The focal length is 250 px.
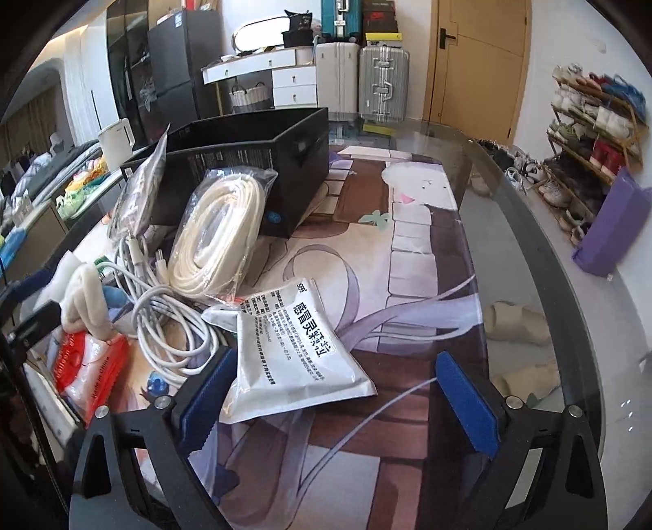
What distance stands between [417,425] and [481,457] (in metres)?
0.039

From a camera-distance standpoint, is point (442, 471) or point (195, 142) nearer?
point (442, 471)

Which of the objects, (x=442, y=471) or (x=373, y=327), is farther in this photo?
(x=373, y=327)

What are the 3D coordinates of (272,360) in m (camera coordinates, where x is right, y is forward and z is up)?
(-0.029, 0.106, -0.035)

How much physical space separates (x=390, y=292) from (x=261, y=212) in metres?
0.089

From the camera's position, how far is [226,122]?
0.219 metres

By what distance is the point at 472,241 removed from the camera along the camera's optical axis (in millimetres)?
183

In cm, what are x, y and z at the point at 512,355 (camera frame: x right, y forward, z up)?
(10.4, 11.9, -4.4)

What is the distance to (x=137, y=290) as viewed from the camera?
11.1cm

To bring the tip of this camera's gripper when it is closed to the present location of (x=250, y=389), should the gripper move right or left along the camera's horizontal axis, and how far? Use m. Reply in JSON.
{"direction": "left", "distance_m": 0.035}

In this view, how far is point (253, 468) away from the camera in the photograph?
83 mm

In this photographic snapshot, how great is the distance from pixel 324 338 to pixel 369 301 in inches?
1.52

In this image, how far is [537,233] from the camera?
0.670 feet

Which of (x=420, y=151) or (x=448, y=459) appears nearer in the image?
(x=448, y=459)

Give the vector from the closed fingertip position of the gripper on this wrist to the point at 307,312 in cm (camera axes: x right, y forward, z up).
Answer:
(-1.8, 0.2, 2.0)

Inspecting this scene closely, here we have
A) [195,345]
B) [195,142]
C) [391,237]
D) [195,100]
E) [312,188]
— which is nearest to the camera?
[195,345]

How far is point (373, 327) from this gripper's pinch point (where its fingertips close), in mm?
22

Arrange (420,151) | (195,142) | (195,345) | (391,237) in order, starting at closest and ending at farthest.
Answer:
(195,345), (391,237), (195,142), (420,151)

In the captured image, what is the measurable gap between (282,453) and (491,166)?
0.445 metres

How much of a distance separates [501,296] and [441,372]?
8.5 centimetres

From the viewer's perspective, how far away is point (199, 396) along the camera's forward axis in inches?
2.76

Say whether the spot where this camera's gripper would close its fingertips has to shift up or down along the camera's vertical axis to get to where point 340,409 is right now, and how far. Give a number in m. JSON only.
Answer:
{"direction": "down", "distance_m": 0.021}

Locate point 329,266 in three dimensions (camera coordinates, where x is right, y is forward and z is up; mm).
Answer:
(-6, 161, 10)

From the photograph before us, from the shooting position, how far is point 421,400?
10.5 cm

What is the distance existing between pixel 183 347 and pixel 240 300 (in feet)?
0.152

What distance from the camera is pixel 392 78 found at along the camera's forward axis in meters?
1.262

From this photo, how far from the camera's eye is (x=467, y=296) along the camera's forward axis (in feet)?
0.476
